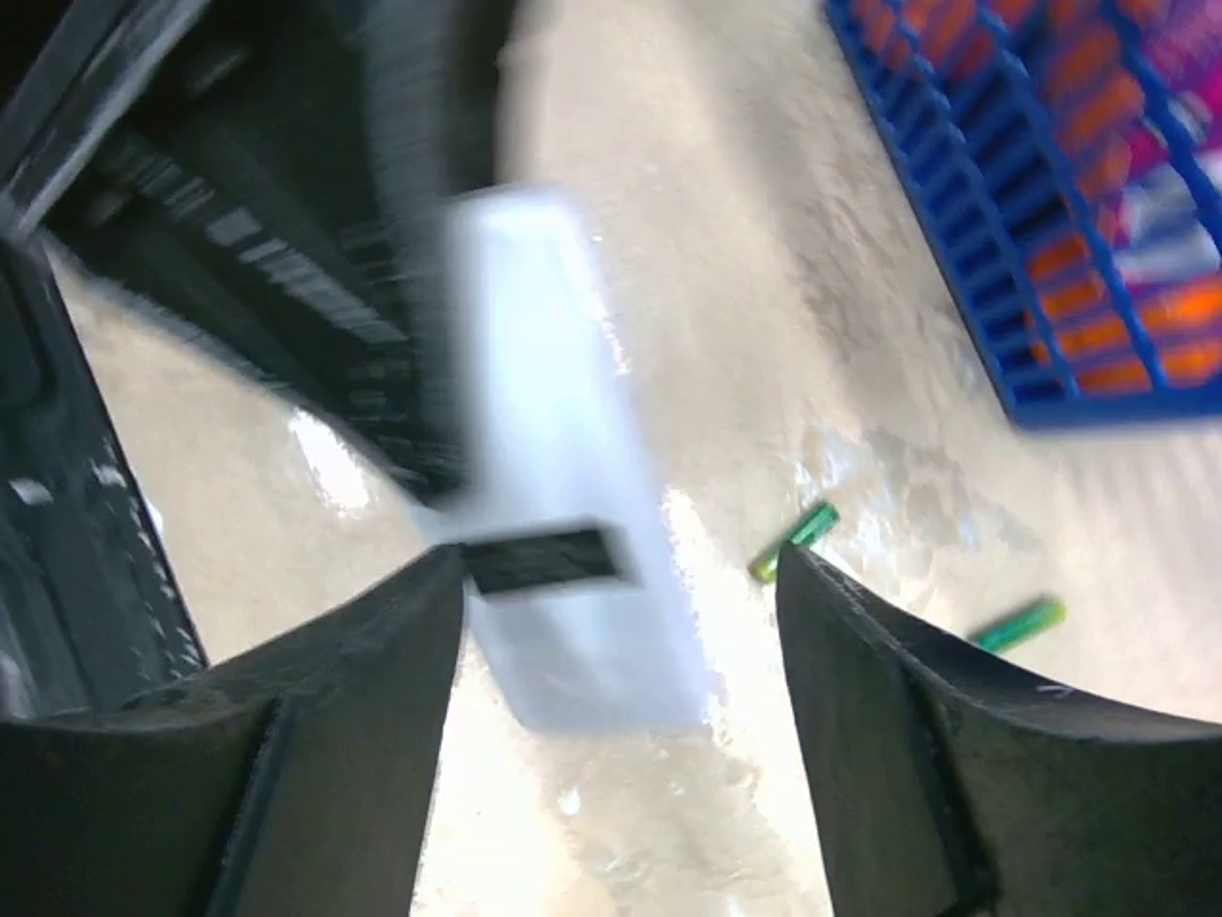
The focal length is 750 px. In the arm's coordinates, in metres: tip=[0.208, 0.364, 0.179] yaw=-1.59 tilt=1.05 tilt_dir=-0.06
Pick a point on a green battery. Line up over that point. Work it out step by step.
Green battery: at (816, 524)
Spot straight below the gripper: (617, 561)
Gap right in the picture ≈ 0.093 m
Gap up in the picture ≈ 0.024 m
Picture right, in the arm's axes = (cos(yaw), sin(yaw)) = (cos(-1.59), sin(-1.59)) = (-0.019, -1.000)
Picture up, in the arm's axes = (-sin(yaw), cos(yaw)) = (1.000, -0.019)
Move = gap right × picture right + gap up × picture up = 0.093 × (-0.019, -1.000) + 0.024 × (1.000, -0.019) = (0.022, -0.093) m
Goal = tip + move = (0.208, 0.364) + (0.022, -0.093) = (0.230, 0.271) m
Distance to move = √(0.022² + (-0.093)²) = 0.096 m
Lined up already (within 0.02 m)? 0.096 ≥ 0.02, so no
